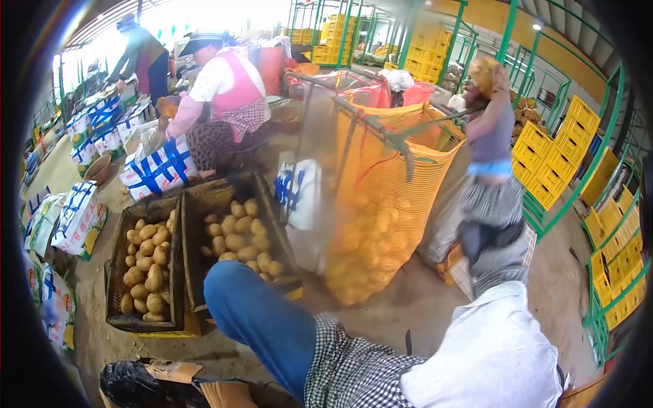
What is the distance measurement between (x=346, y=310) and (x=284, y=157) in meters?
1.120

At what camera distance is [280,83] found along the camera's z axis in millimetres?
2335

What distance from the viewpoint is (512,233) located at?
21.8cm

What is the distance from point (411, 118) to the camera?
0.607 metres

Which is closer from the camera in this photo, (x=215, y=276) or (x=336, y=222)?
(x=215, y=276)

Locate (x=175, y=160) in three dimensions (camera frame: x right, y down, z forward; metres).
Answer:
(-0.856, -0.229, 0.830)

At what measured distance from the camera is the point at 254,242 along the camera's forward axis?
88.9 centimetres

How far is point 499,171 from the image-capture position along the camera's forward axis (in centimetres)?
20.6

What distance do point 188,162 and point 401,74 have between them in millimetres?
1170

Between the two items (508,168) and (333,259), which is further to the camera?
(333,259)

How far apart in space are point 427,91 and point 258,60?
2518 mm

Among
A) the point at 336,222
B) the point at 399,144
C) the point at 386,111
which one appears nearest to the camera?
the point at 399,144

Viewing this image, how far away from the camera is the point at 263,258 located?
0.834 m

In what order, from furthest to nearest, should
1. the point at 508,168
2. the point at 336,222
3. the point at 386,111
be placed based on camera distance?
the point at 336,222 > the point at 386,111 > the point at 508,168

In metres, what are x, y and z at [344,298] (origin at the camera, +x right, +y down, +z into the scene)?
(0.020, 0.371, 0.763)

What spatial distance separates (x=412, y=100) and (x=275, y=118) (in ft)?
4.706

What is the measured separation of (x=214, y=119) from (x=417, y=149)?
1.109 metres

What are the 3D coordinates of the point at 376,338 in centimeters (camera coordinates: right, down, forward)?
(14.9, 54.0, 70.2)

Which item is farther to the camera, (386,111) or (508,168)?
(386,111)

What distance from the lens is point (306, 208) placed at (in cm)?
81.2

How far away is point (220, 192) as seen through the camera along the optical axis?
928 millimetres

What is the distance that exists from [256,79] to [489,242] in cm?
126.3

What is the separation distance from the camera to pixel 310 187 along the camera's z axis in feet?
2.568
